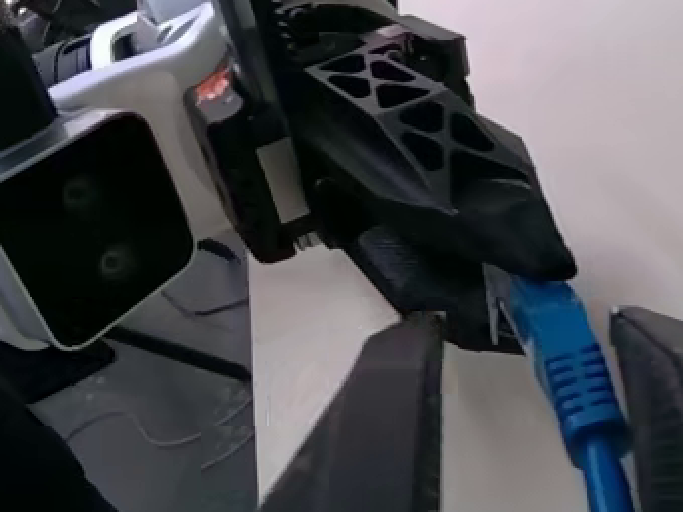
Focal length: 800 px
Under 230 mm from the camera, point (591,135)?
no
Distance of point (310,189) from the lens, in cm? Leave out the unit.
17.3
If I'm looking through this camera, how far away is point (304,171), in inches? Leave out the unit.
6.7
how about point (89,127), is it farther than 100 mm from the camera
yes
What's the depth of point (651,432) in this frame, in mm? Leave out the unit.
77
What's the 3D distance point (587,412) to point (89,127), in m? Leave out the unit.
0.118
